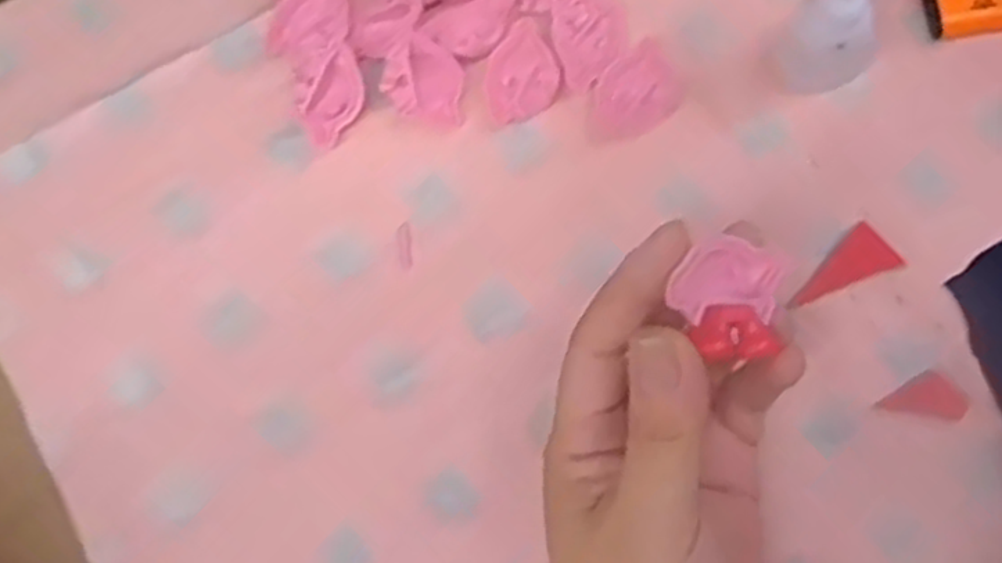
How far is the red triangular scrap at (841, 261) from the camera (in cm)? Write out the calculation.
Edges: (788, 304), (903, 260)
Actual span ≈ 4.4 cm
Span in pixels = √((903 - 788)² + (304 - 260)²) = 123 px
Focal length ≈ 960 px
Depth = focal length · actual span / span in pixels = 960 · 4.4 / 123 = 34.3 cm
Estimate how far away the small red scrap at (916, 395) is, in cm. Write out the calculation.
Edges: (878, 400), (966, 413)
Actual span ≈ 3.1 cm
Span in pixels = √((966 - 878)² + (413 - 400)²) = 89 px
Depth = focal length · actual span / span in pixels = 960 · 3.1 / 89 = 33.4 cm
